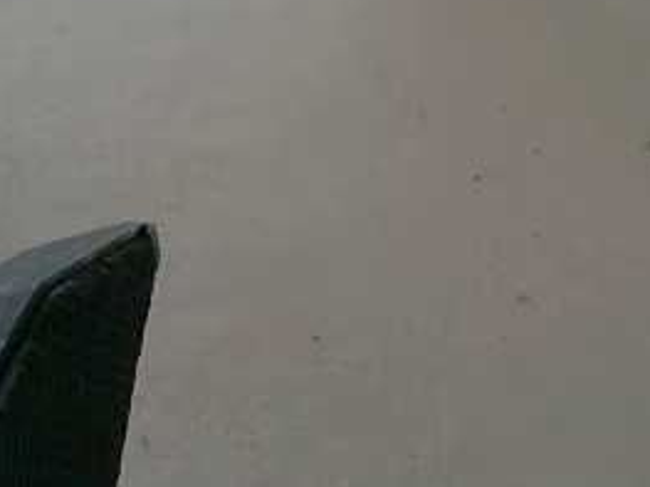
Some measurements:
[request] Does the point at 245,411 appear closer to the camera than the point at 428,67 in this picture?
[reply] yes
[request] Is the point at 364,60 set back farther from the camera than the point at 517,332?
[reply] yes
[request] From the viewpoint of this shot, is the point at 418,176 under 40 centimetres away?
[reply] yes
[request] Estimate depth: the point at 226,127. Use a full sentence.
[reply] The scene depth at the point at 226,127 is 19.3 centimetres.
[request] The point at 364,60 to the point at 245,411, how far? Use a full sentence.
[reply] The actual distance between the point at 364,60 and the point at 245,411 is close to 9.8 centimetres.
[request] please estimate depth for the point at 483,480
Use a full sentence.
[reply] Relative to the camera, the point at 483,480 sits at a depth of 15.1 centimetres.
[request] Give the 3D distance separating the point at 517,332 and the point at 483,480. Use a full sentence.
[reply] The vector from the point at 517,332 to the point at 483,480 has a length of 3.2 centimetres.
